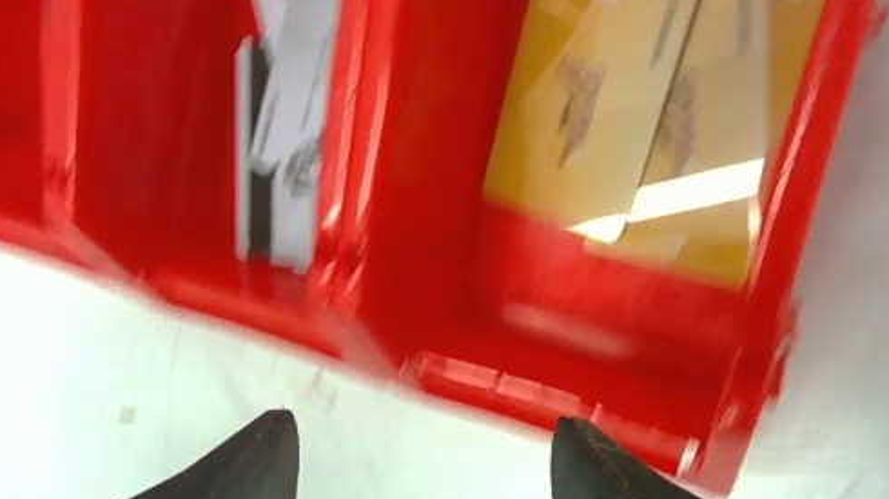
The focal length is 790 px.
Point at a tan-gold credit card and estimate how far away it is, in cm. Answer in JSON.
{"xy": [610, 4], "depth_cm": 24.1}
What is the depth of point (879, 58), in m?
0.226
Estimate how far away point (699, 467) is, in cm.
22.9
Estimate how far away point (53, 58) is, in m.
0.267
